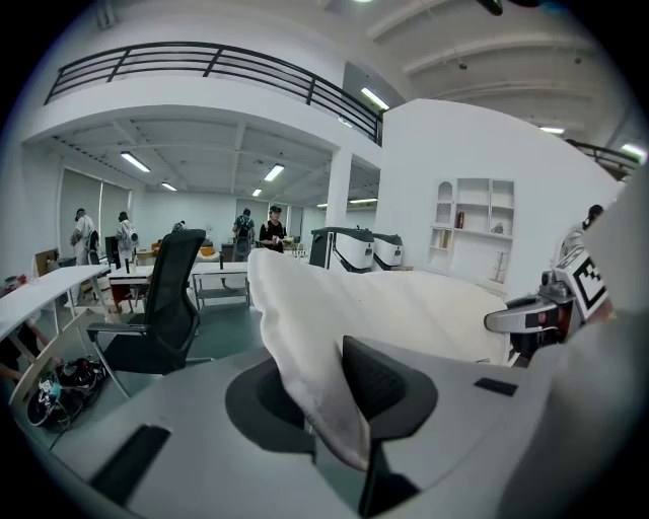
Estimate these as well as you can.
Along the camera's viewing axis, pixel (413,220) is 2.09 metres out.
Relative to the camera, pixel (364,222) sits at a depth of 5.07 metres.
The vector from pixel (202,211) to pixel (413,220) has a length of 6.34 metres.
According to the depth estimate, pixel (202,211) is 4.45 metres from the camera.
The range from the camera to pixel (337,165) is 2.14 metres.
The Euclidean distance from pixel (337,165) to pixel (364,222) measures 3.14 metres.
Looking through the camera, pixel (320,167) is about 3.31 metres away.
